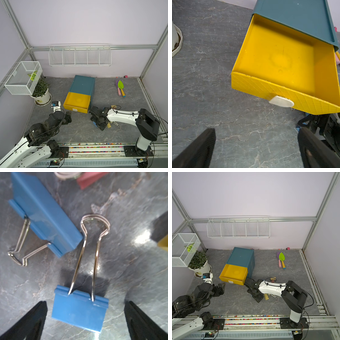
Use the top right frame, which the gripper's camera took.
| fingertip-to-open yellow drawer located at column 265, row 86 distance | 7 centimeters |
